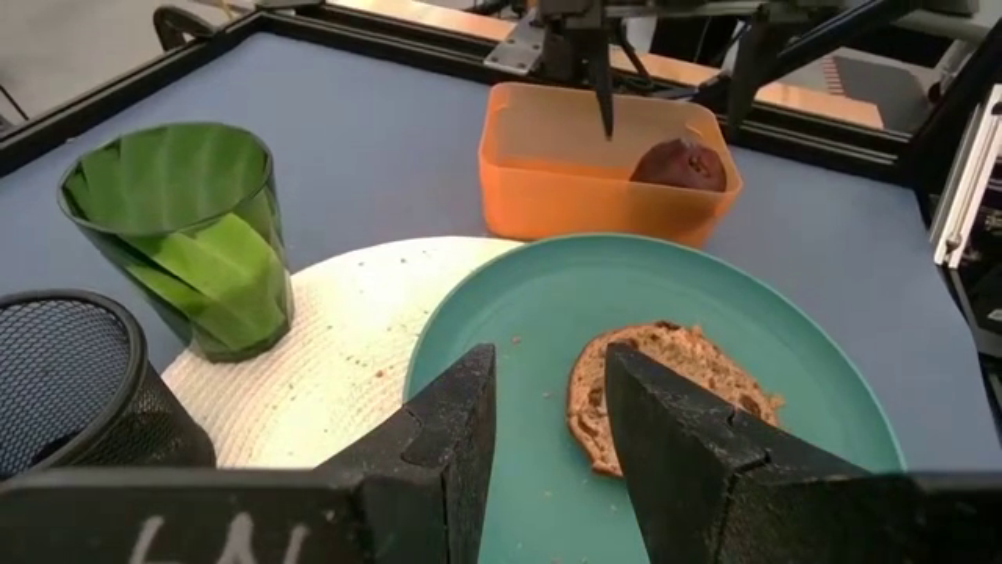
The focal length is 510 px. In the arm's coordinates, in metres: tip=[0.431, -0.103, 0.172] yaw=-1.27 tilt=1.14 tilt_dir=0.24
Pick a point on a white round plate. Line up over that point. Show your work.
White round plate: pixel (337, 353)
Where the gripper would land: below the image
Offset right in the image ~ -0.095 m
Offset up in the image ~ 0.130 m
Image right, in the arm's axes = (cos(yaw), sin(yaw)) = (cos(-1.27), sin(-1.27)) = (0.296, -0.955)
Image up, in the arm's axes = (-sin(yaw), cos(yaw)) = (0.955, 0.296)
Move = offset right * image right + offset up * image up = -0.095 * (0.296, -0.955) + 0.130 * (0.955, 0.296) = (0.096, 0.129) m
Goal = tip + move = (0.431, -0.103) + (0.096, 0.129) = (0.527, 0.026) m
Distance to move = sqrt(0.096**2 + 0.129**2) = 0.161 m
Lined up before the move (within 0.02 m)? 0.161 >= 0.02, so no
